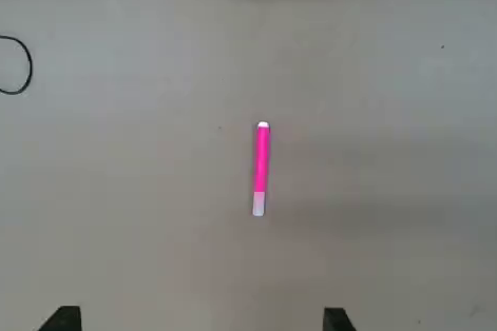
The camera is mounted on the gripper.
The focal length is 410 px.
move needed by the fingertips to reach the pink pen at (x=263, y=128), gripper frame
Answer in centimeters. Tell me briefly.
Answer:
Move 5.2 cm right, 7.1 cm up and 42.4 cm forward.
